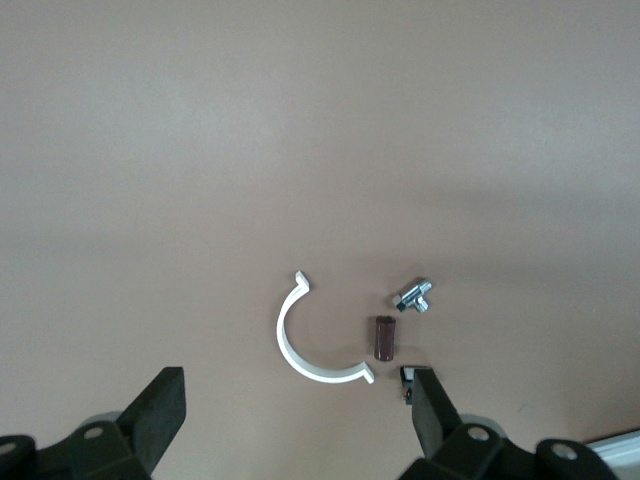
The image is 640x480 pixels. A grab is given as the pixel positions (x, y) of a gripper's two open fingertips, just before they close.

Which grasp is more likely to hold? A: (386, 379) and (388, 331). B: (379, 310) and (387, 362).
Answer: B

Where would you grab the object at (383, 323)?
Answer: [[368, 336], [399, 336]]

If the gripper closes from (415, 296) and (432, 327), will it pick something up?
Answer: No

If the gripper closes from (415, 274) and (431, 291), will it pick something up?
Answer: Yes

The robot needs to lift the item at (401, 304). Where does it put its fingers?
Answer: [[404, 282], [426, 312]]

